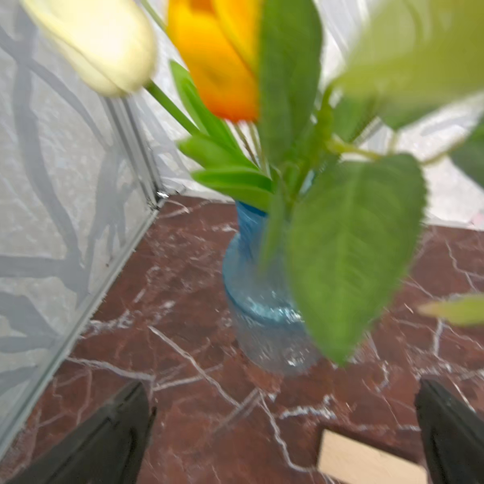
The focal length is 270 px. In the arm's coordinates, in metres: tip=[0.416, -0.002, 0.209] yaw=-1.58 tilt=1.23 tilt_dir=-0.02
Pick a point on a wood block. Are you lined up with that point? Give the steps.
Wood block: pixel (366, 462)
Where the gripper would land if it went straight down: (274, 467)
Offset right in the picture ≈ 0.082 m
Offset up in the picture ≈ 0.003 m
Picture right, in the arm's axes = (cos(yaw), sin(yaw)) = (cos(-1.58), sin(-1.58)) = (-0.009, -1.000)
Picture up, in the arm's axes = (-sin(yaw), cos(yaw)) = (1.000, -0.009)
Move = offset right × picture right + offset up × picture up = 0.082 × (-0.009, -1.000) + 0.003 × (1.000, -0.009) = (0.002, -0.082) m
New position = tip + move = (0.416, -0.002) + (0.002, -0.082) = (0.418, -0.084) m
Length of the move = √(0.002² + (-0.082)²) = 0.082 m
Lined up (within 0.02 m)? 0.082 ≥ 0.02, so no
